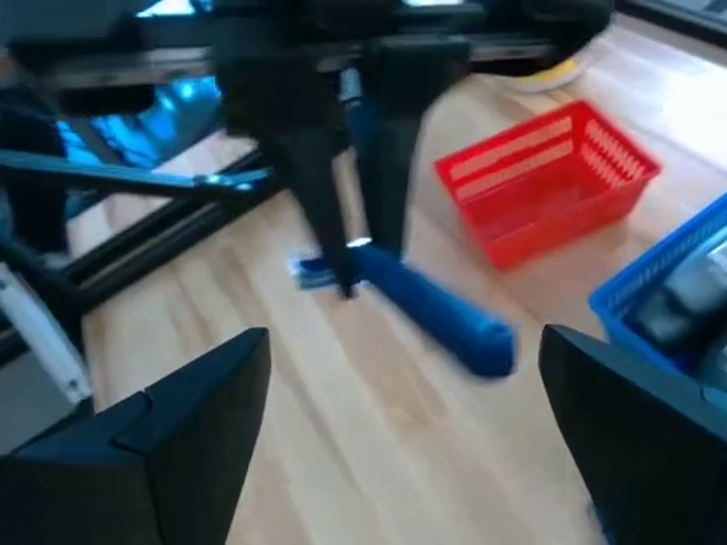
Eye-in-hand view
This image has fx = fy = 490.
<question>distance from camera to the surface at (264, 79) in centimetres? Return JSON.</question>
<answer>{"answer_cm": 14.1}</answer>
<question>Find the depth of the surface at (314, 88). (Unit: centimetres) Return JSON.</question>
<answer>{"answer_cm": 14.5}</answer>
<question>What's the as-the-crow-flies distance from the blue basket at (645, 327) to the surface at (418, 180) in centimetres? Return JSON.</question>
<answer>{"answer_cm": 27.1}</answer>
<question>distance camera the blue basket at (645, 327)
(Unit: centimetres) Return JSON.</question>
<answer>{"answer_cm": 32.2}</answer>
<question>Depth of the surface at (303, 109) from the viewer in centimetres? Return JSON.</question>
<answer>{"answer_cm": 14.7}</answer>
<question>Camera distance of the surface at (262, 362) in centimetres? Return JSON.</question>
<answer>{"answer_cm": 9.8}</answer>
